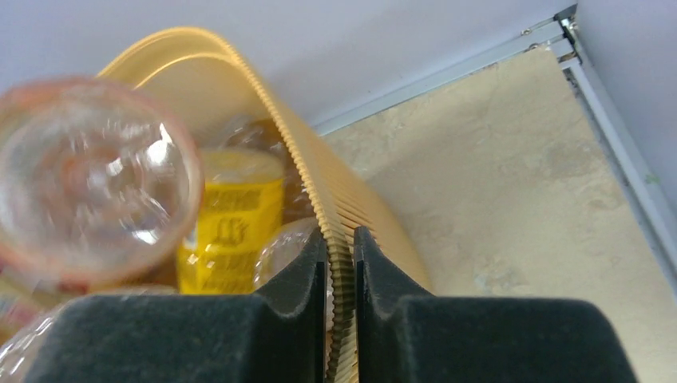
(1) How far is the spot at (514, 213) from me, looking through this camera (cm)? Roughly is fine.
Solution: 38
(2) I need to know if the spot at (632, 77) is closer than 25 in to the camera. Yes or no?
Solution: Yes
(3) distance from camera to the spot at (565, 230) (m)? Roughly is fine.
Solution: 0.35
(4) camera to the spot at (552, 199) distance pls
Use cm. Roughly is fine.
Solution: 36
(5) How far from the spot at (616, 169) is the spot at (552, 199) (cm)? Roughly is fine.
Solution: 8
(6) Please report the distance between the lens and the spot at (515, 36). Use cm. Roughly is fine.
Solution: 44
